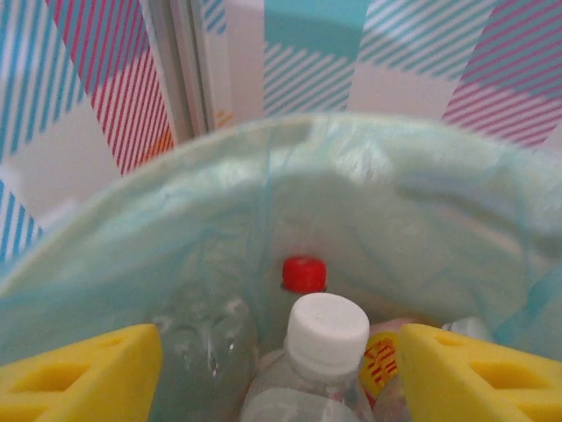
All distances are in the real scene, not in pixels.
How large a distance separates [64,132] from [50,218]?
66mm

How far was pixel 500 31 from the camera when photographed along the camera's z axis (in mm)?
252

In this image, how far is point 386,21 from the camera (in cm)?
27.3

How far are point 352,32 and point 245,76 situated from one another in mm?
116

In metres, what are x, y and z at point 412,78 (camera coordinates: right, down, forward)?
(0.119, -0.116, 0.298)

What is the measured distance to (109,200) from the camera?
5.27 inches

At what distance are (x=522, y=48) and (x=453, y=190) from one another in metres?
0.160

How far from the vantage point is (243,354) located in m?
0.188

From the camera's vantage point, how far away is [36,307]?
11.3cm

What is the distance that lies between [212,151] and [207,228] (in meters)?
0.045

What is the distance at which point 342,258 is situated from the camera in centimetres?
22.9

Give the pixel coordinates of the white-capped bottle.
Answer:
(327, 330)

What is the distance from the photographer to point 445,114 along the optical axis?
0.311 m

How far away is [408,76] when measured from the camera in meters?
0.299

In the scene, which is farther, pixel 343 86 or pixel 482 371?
pixel 343 86

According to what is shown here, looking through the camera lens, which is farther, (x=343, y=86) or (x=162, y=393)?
(x=343, y=86)

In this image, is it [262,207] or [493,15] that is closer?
[262,207]

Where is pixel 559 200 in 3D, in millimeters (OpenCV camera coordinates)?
(128, -5, 154)
